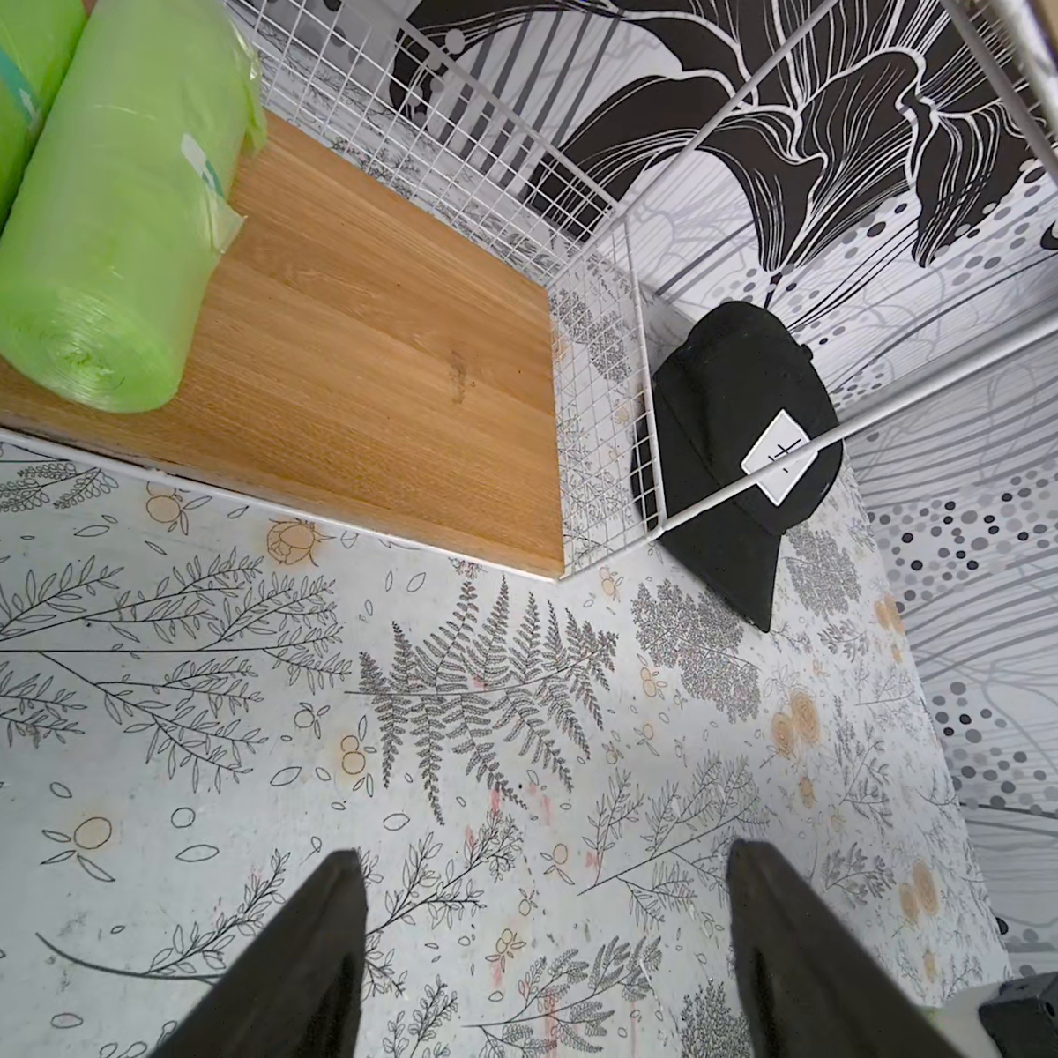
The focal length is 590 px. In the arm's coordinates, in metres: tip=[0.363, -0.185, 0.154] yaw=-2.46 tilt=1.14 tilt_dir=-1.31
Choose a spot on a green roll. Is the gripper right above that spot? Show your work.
Green roll: at (122, 222)
Going straight down, the gripper lands at: (244, 881)
Error right in the picture: about -0.091 m
Error up in the picture: about 0.158 m
Picture right, in the arm's axes = (cos(yaw), sin(yaw)) = (cos(-2.46), sin(-2.46)) = (-0.777, -0.630)
Picture up, in the arm's axes = (-sin(yaw), cos(yaw)) = (0.630, -0.777)
Move = error right * picture right + error up * picture up = -0.091 * (-0.777, -0.630) + 0.158 * (0.630, -0.777) = (0.170, -0.065) m
Target = tip + move = (0.363, -0.185) + (0.170, -0.065) = (0.533, -0.250) m
Distance to move = sqrt(0.170^2 + (-0.065)^2) = 0.182 m
Lined up (within 0.02 m)? 0.182 >= 0.02, so no
